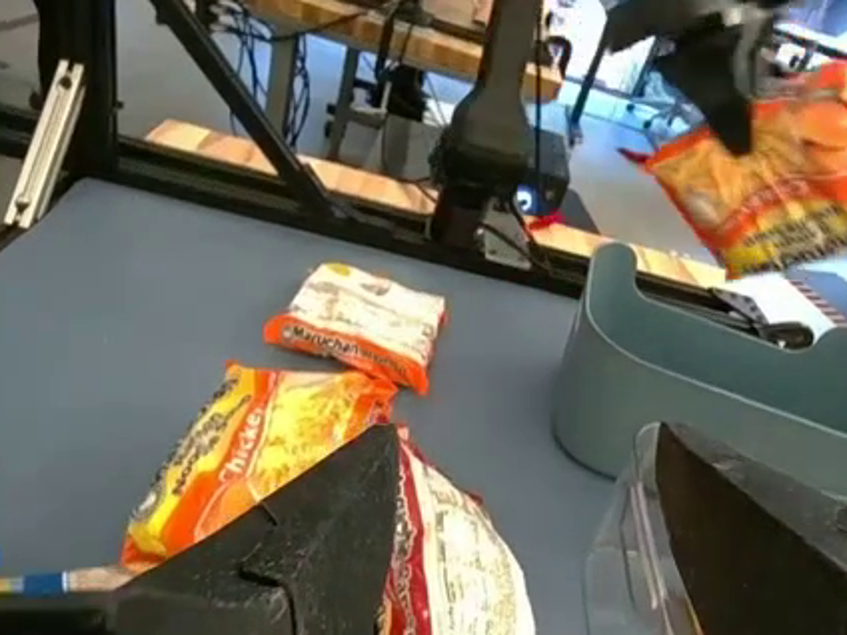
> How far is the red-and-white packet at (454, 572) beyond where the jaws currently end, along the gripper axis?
5.9 inches
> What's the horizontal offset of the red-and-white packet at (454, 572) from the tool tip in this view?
Left 0.9 inches
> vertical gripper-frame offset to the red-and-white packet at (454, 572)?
Down 5.7 inches
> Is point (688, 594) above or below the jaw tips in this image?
Below
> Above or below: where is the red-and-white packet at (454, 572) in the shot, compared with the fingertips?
Below
